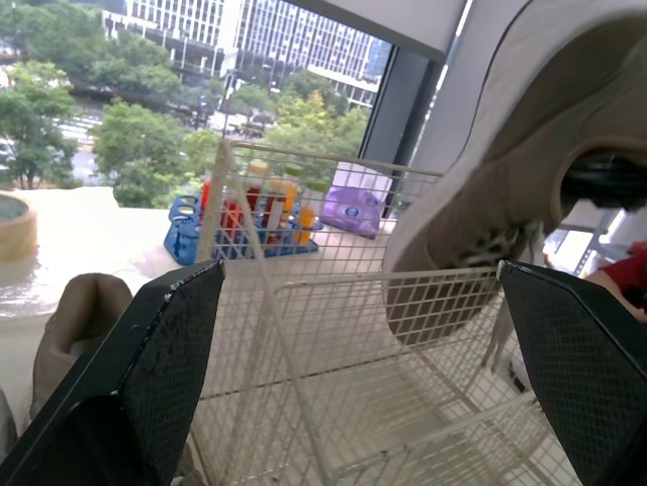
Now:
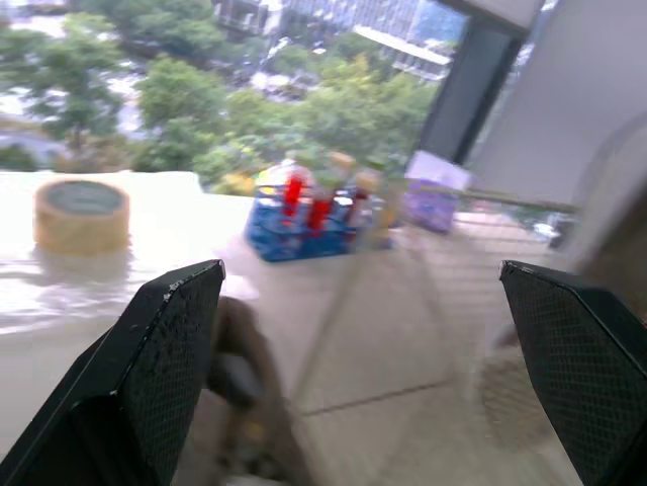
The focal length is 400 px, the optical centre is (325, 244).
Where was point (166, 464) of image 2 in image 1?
on the gripper
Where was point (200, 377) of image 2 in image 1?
on the gripper
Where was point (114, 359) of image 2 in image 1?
on the gripper
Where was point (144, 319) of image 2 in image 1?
on the gripper
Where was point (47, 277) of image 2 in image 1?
out of view
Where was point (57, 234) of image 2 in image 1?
out of view
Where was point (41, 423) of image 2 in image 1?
on the gripper
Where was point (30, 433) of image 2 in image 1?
on the gripper
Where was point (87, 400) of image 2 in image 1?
on the gripper
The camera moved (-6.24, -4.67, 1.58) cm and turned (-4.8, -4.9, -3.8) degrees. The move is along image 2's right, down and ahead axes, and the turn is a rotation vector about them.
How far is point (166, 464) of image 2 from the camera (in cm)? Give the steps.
In image 1: it moves with the camera, so can't triangulate
Depth by eye: about 6.9 cm
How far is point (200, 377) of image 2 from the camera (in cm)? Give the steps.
In image 1: it moves with the camera, so can't triangulate
Depth by eye: about 8.6 cm
